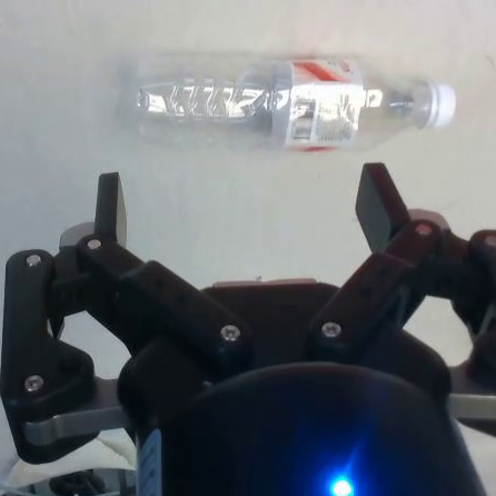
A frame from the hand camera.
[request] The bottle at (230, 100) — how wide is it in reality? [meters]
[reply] 0.059 meters
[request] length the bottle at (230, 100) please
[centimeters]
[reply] 23.5 centimeters
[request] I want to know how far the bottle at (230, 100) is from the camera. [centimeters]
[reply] 46.7 centimeters
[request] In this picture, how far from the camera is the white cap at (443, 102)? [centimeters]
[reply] 47.8 centimeters
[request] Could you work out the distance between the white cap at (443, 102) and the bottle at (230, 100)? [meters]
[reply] 0.150 meters
